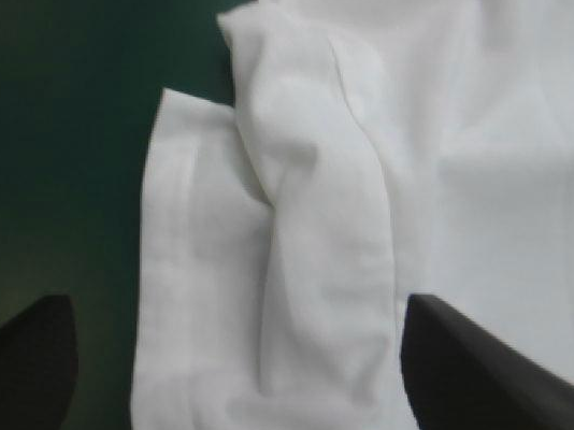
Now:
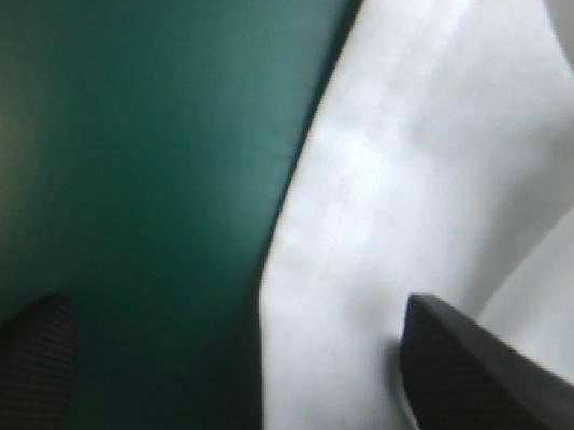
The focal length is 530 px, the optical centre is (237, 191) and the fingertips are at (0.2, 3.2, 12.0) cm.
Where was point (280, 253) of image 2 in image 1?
[140, 341]
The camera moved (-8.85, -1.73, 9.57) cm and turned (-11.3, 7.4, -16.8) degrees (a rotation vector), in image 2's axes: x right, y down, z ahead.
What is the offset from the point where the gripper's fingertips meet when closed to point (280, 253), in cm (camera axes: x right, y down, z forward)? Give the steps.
Same point in image 1: (140, 341)
Lens distortion: small
With the camera's turn undone = (140, 341) rotated by (11.3, -7.4, 16.8) degrees = (47, 193)
Parallax in x = 47 - 280 = -233 px
Pixels from centre = 47 - 237 = -190 px
Depth = (focal length * move right - pixels from centre * move ahead) / parallax = (530 * (-8.85) - (-190) * 9.57) / (-233) = (-4690.5 - (-1818.3)) / (-233) = -2872.2 / (-233) = 12.3 cm
Right of the camera = (x - centre x) * depth / focal length = (280 - 237) * 12.3 / 530 = 1.0 cm
Down from the camera = (y - centre y) * depth / focal length = (253 - 191) * 12.3 / 530 = 1.4 cm
Offset = (right, down, depth) - fingertips = (1.0, 1.4, 12.3) - (0.2, 3.2, 12.0) = (0.8, -1.8, 0.3) cm
Between the fingers? maybe
